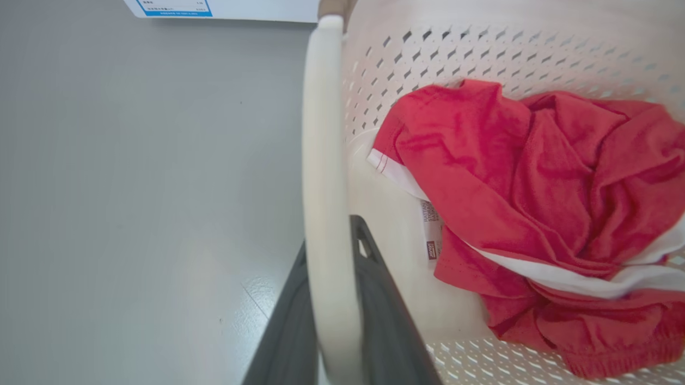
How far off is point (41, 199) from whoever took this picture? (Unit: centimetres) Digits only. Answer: 27.6
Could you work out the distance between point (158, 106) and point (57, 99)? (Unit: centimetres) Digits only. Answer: 11.5
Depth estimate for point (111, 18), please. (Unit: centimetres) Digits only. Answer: 31.9
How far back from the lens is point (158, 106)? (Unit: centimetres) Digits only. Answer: 31.0
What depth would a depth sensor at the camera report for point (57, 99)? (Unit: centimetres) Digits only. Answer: 29.7
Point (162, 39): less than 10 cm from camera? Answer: No
